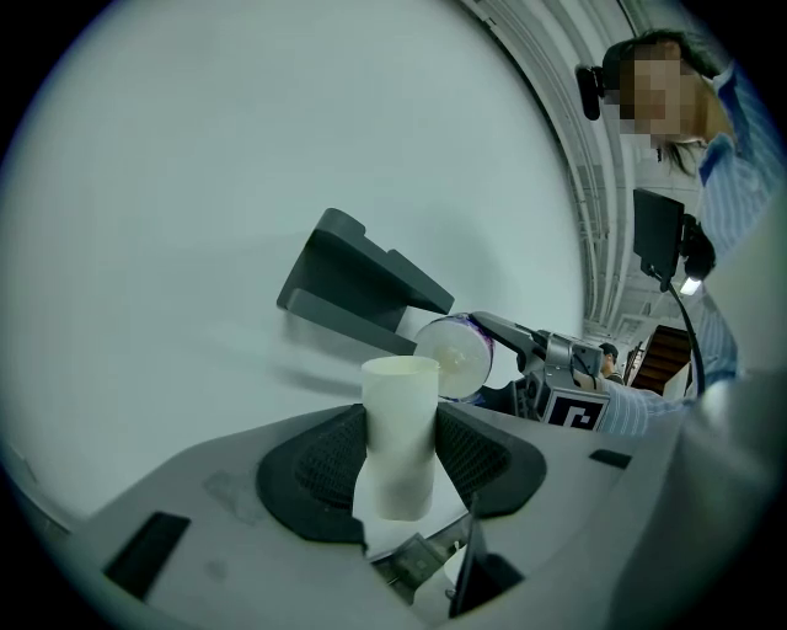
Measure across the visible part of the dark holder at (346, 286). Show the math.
Actual size ≈ 8.3 cm
Edges: (346, 335), (392, 250)
Size in pixels = √((392 − 346)² + (335 − 250)²) = 97 px
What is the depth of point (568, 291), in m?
1.060
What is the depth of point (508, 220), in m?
0.426
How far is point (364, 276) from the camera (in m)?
0.240
